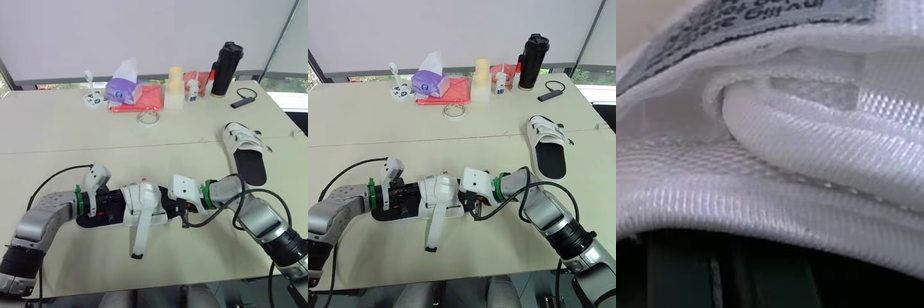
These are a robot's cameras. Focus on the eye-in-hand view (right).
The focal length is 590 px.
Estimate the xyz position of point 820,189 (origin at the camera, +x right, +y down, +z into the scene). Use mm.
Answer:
(5, 4, 64)

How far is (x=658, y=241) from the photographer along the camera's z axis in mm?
63

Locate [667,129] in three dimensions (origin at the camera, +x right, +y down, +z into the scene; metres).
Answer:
(-0.013, -0.003, 0.074)

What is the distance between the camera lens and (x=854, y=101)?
6.4 cm

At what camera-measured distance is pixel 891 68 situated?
2.56 inches

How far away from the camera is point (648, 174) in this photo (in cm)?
6.8

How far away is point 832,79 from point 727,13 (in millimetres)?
17

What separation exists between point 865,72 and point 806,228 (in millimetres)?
17

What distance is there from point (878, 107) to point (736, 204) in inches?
0.70

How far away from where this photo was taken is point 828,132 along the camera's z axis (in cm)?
6.2

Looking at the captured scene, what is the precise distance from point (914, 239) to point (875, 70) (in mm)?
18

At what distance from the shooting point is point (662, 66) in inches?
2.84

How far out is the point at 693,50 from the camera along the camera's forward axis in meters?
0.07

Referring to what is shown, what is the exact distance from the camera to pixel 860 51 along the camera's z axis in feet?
0.21

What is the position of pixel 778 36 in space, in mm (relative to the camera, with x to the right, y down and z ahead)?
(1, -13, 64)

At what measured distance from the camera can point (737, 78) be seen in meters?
0.07

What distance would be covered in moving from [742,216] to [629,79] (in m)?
0.03
